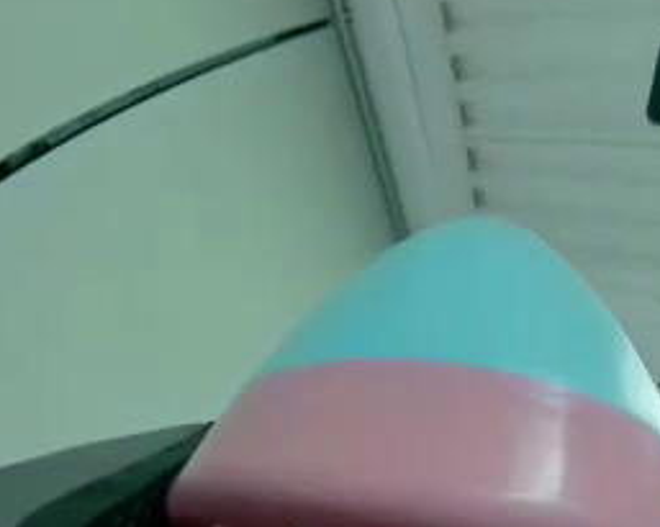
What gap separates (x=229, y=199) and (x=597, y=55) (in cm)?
154.6

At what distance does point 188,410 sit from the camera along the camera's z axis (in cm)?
127.4

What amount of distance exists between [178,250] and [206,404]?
542 millimetres

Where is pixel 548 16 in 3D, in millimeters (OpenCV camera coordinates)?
(862, -1025, 1235)

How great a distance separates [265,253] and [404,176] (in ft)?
2.723

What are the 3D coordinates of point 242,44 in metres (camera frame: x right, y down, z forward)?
(-0.313, -0.710, 1.184)

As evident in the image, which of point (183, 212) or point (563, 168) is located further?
point (563, 168)

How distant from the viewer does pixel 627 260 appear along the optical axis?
1676 millimetres

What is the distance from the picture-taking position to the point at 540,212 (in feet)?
6.092

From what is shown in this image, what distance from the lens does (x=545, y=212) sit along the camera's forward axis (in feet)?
6.017

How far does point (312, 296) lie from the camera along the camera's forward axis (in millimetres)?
1648

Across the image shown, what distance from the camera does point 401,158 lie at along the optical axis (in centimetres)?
178.9

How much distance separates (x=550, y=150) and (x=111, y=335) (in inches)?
74.77

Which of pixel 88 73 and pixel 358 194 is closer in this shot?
pixel 88 73

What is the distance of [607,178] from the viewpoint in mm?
1501

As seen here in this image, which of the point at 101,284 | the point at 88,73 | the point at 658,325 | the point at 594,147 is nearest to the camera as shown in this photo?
the point at 88,73

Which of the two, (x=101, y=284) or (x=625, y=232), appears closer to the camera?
(x=101, y=284)

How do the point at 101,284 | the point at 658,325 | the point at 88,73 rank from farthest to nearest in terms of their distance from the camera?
1. the point at 658,325
2. the point at 101,284
3. the point at 88,73

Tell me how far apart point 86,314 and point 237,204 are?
56.5cm

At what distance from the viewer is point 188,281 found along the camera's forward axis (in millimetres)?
1209

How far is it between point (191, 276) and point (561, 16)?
5.584 feet

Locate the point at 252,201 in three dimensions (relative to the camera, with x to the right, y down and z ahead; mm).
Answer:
(-269, -209, 1346)

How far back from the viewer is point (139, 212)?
105.8 centimetres
